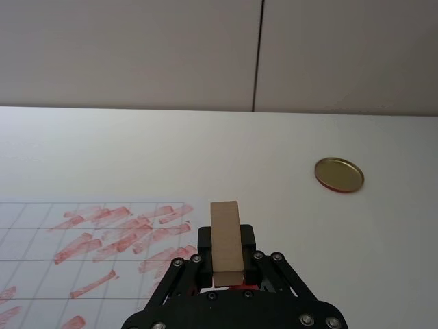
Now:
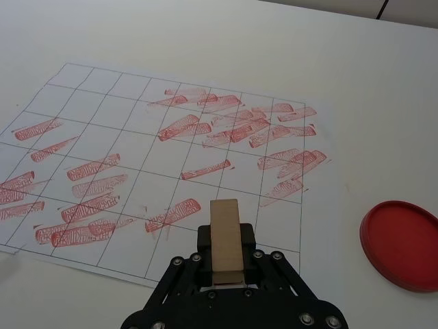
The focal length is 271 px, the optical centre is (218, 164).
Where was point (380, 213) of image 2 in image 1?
hidden
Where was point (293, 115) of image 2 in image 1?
[172, 215]
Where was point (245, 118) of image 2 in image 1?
[131, 227]
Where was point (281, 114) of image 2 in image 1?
[162, 216]
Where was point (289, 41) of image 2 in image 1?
[173, 147]
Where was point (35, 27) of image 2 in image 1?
out of view
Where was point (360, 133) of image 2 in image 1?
hidden
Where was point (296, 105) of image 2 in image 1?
[176, 205]
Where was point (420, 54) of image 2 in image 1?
[277, 140]
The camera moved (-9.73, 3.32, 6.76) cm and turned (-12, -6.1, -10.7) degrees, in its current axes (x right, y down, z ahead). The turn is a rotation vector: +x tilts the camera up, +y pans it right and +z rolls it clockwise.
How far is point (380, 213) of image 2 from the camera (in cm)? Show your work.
In image 1: hidden, so can't triangulate
Depth ≈ 20.4 cm
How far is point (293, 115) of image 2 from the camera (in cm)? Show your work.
In image 1: (172, 215)
Lens distortion: small
Without the rotation = (172, 215) rotated by (12, 6.1, 10.7) degrees = (198, 151)
Disparity in x = 198 - 293 = -95 px
Pixels from centre = 198 - 218 = -20 px
Depth = (focal length * move right - pixels from centre * move ahead) / disparity = (271 * (-9.73) - (-20) * 6.76) / (-95) = (-2636.83 - (-135.2)) / (-95) = -2501.63 / (-95) = 26.3 cm
